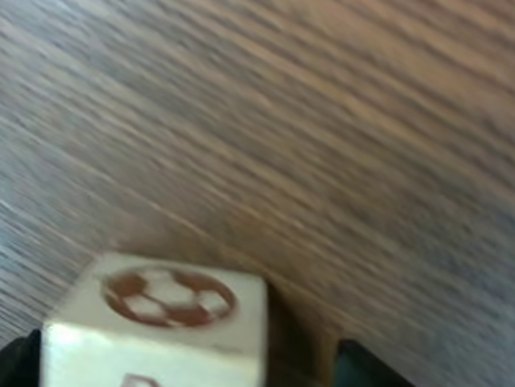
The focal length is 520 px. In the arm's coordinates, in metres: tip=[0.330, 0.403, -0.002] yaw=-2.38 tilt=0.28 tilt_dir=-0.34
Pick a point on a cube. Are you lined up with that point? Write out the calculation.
Cube: pixel (152, 365)
Spot straight below the gripper: (185, 363)
Gap right in the picture ≈ -0.002 m
Gap up in the picture ≈ 0.013 m
Picture right, in the arm's axes = (cos(yaw), sin(yaw)) = (cos(-2.38), sin(-2.38)) = (-0.724, -0.690)
Picture up, in the arm's axes = (-sin(yaw), cos(yaw)) = (0.690, -0.724)
Move = gap right × picture right + gap up × picture up = -0.002 × (-0.724, -0.690) + 0.013 × (0.690, -0.724) = (0.010, -0.008) m
Target = tip + move = (0.330, 0.403) + (0.010, -0.008) = (0.340, 0.395) m
Length of the move = √(0.010² + (-0.008)²) = 0.013 m
Lined up (within 0.02 m)? 0.013 < 0.02, so yes
